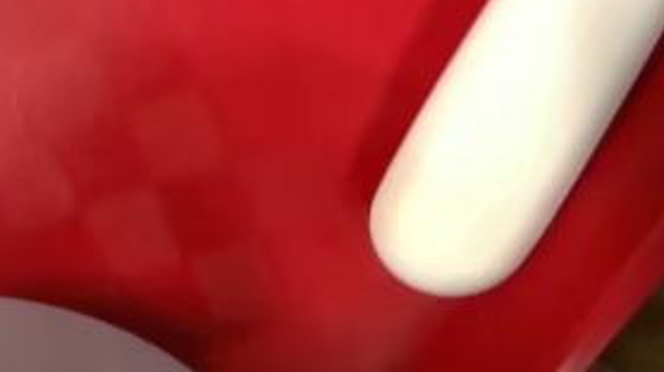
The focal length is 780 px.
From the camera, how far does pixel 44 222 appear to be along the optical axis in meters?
0.115

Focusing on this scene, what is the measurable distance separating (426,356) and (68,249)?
5.8cm

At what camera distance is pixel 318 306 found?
4.69 inches

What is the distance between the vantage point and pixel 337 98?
4.22 inches

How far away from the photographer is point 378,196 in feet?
0.356

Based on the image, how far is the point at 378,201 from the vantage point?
0.356 feet

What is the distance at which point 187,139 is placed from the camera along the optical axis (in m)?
0.110

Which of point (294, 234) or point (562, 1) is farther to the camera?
point (294, 234)

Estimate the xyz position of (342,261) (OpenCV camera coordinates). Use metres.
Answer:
(0.001, 0.011, 0.116)

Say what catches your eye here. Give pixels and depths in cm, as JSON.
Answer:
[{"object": "white spoon", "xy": [593, 25], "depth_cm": 9.4}]

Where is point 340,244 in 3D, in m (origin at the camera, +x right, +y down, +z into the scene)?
(0.001, 0.009, 0.115)

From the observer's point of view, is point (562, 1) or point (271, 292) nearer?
point (562, 1)

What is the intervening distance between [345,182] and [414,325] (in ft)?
0.084

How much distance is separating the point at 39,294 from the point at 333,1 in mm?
65

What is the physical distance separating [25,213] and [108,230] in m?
0.013

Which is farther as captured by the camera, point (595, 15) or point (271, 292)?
point (271, 292)

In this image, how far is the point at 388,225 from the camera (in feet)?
0.353

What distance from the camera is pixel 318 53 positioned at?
0.344 ft
